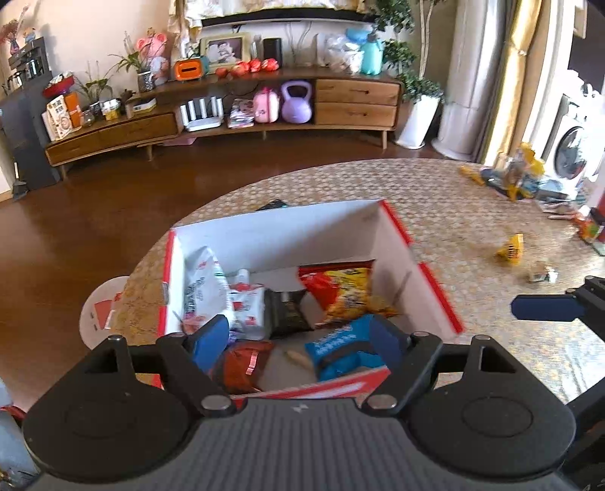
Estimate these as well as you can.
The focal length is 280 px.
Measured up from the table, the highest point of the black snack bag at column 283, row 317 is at 1.4 inches.
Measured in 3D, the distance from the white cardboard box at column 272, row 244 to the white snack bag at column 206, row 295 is 4.5 inches.
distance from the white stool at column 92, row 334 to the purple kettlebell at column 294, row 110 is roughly 58.6 inches
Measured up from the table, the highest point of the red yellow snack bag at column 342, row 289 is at 2.7 inches.
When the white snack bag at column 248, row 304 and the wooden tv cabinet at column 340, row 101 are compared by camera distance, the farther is the wooden tv cabinet.
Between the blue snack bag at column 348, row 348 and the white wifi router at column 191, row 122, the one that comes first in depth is the blue snack bag.
